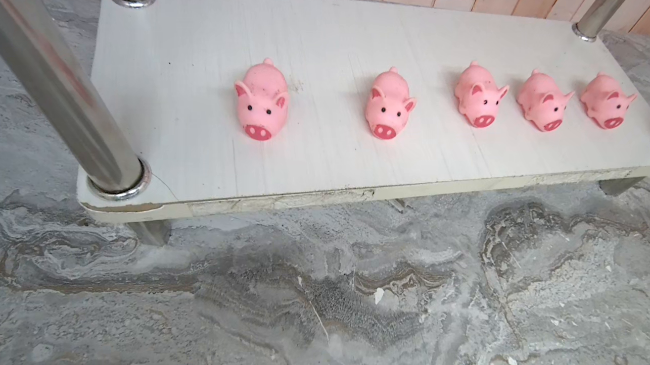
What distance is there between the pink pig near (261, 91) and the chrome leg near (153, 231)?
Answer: Approx. 0.114 metres.
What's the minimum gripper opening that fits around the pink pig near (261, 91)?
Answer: Approx. 0.030 metres.
